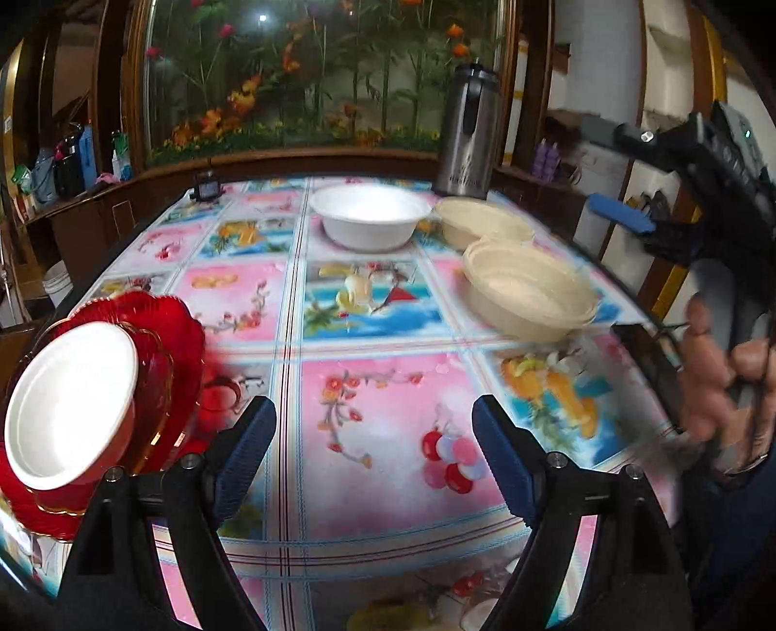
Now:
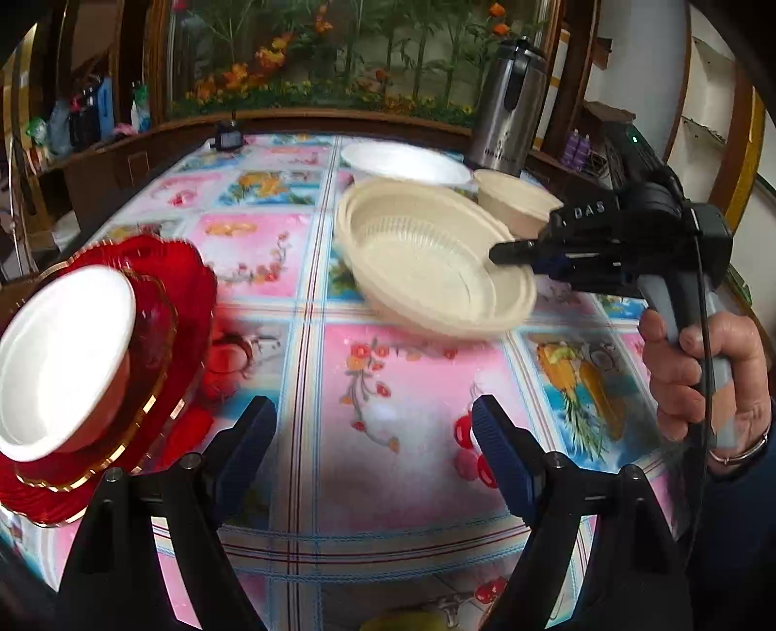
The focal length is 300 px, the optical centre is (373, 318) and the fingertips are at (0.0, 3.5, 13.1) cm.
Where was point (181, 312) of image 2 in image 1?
[175, 359]
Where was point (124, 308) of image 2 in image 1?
[128, 360]
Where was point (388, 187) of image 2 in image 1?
[353, 234]
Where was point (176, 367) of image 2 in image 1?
[176, 407]
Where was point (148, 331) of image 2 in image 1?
[149, 379]
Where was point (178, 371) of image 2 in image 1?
[177, 410]
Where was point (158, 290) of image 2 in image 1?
[155, 341]
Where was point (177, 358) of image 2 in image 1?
[176, 399]
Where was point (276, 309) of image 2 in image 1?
[259, 352]
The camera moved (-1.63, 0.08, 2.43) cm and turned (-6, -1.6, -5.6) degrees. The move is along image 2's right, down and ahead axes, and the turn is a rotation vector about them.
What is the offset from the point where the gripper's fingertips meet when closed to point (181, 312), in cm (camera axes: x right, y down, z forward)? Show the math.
Same point in image 1: (175, 359)
Lens distortion: too large to triangulate
Depth ≈ 14.2 cm
Right of the camera ≈ -10.7 cm
Down from the camera ≈ -0.3 cm
From the fingertips = (right, down, depth) - fingertips = (-10.7, -0.3, 14.2) - (0.0, 3.5, 13.1) = (-10.7, -3.8, 1.1) cm
If I closed now, would that point be between the fingertips? no
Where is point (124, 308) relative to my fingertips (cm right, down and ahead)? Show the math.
Same point in image 1: (128, 360)
Lens distortion: too large to triangulate
Depth ≈ 11.1 cm
Right of the camera ≈ -12.4 cm
Down from the camera ≈ -0.5 cm
From the fingertips = (right, down, depth) - fingertips = (-12.4, -0.5, 11.1) - (0.0, 3.5, 13.1) = (-12.4, -4.0, -2.0) cm
If I closed now, would that point be between the fingertips? no
